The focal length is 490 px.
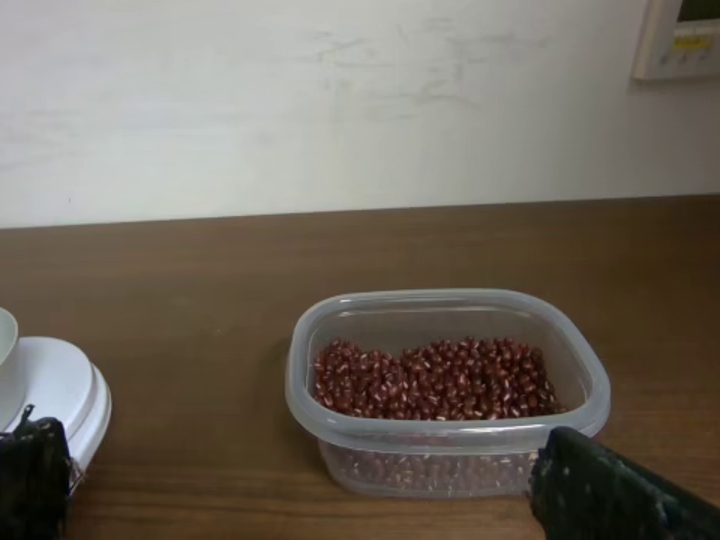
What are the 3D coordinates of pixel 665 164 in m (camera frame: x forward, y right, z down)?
(0.619, 0.363, -0.127)

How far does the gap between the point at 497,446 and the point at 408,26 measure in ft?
1.50

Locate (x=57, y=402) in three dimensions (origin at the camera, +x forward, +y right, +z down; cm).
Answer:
(28.2, -18.7, 8.2)

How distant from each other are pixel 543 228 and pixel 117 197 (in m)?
0.52

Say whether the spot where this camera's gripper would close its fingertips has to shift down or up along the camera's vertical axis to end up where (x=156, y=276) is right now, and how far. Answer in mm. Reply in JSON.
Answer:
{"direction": "up", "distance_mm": 28}

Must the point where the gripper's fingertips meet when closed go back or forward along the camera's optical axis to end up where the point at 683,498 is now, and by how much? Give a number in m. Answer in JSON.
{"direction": "back", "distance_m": 0.025}

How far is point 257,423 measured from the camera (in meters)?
0.32

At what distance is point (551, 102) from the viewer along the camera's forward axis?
57.5 centimetres

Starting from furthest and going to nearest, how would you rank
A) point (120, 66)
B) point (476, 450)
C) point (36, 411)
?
point (120, 66), point (36, 411), point (476, 450)

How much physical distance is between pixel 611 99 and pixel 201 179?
19.20 inches

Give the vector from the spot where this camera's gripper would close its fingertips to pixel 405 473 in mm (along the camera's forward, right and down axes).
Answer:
(159, 33, 70)

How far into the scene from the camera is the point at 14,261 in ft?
1.73

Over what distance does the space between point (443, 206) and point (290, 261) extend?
225mm

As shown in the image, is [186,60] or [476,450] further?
[186,60]

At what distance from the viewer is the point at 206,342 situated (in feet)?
1.30

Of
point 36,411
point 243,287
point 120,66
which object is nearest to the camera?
point 36,411

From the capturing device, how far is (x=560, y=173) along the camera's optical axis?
618 mm

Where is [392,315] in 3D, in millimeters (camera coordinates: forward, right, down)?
(319, 20, 30)

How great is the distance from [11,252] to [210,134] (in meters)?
0.28

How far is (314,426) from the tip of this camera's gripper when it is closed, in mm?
143

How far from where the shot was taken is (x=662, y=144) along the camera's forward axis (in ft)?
1.99

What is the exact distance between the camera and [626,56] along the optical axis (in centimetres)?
55.5

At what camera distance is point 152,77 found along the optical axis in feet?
1.76

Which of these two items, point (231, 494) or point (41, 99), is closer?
point (231, 494)

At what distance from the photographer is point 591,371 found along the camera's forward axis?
25.4cm

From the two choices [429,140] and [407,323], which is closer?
[407,323]

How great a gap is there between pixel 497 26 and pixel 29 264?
58.2 centimetres
